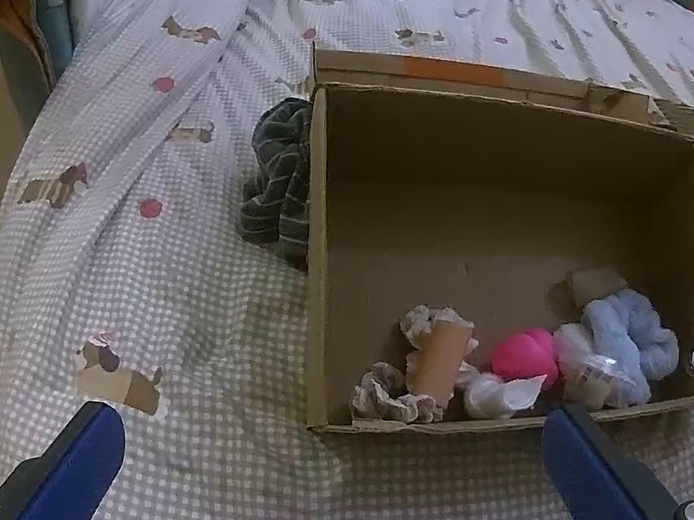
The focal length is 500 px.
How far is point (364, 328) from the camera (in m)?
0.329
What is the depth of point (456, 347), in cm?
28.8
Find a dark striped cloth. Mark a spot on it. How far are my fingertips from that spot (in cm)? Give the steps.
Where the fingertips would meet: at (332, 388), depth ≈ 13.1 cm
Dark striped cloth: at (272, 216), depth ≈ 38.4 cm
Forward = object depth - fingertip depth = 38.4 - 13.1 = 25.3 cm
Right of the fingertips ≈ -4.6 cm
Down from the fingertips ≈ -6.7 cm
Distance = √(forward² + right² + down²) = √(25.3² + (-4.6)² + (-6.7)²) = 26.6 cm
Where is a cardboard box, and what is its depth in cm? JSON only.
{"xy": [462, 187], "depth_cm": 37.3}
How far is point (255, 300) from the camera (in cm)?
35.1
